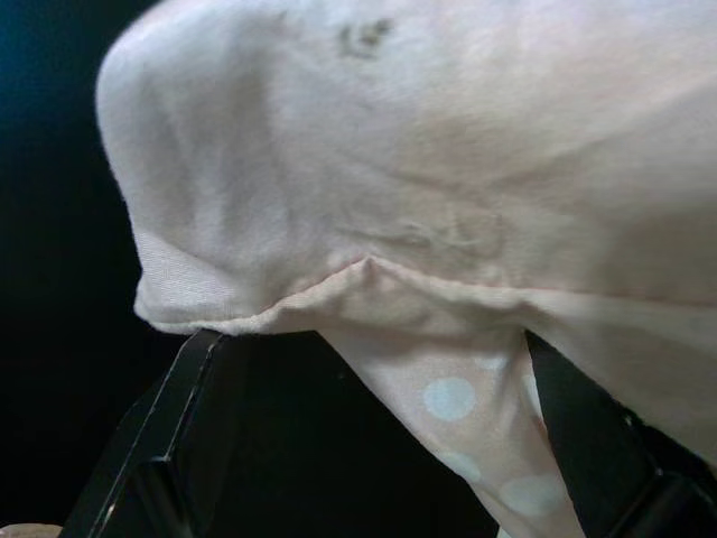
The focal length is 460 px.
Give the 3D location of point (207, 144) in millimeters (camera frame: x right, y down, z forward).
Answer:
(-23, -19, 70)

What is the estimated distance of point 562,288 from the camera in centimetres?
6.9

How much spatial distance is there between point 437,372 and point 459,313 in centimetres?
3.5

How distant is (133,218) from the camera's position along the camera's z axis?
77mm

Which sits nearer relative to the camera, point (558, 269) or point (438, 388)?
point (558, 269)

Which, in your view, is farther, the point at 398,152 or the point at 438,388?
the point at 438,388

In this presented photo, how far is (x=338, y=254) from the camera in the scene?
0.084 meters

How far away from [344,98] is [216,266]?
0.039 m

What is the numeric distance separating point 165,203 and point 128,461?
0.040 metres

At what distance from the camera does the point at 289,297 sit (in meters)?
0.088

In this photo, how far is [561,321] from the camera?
0.231 feet

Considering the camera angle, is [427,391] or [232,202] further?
[427,391]

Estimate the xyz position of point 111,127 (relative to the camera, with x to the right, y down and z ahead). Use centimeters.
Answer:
(-3.8, -2.1, 6.9)

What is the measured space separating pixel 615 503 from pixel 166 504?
69mm

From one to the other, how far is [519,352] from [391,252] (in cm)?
5.0

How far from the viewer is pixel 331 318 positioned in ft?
0.291

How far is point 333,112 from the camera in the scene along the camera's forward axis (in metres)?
0.066

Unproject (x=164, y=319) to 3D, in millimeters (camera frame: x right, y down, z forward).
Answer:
(-37, 9, 85)

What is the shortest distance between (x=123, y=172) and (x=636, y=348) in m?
0.083

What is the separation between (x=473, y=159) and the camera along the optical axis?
0.206 feet

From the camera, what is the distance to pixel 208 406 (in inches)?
2.98
